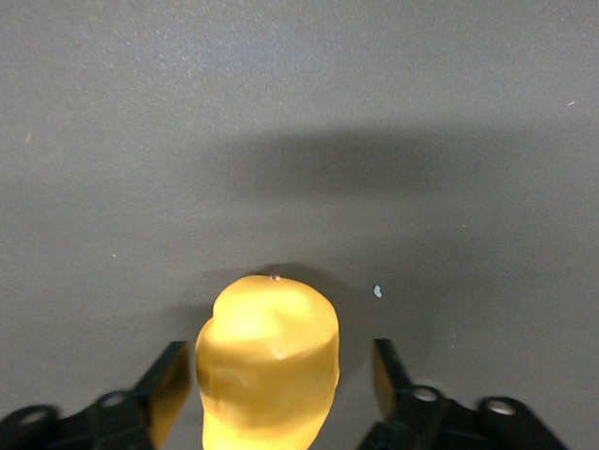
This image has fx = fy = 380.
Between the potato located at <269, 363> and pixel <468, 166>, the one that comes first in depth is the potato located at <269, 363>.
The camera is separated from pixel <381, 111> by 6.2 inches.
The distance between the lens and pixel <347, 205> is 6.7 inches.
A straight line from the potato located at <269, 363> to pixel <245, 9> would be 5.3 inches long.
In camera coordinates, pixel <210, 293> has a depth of 7.1 inches.
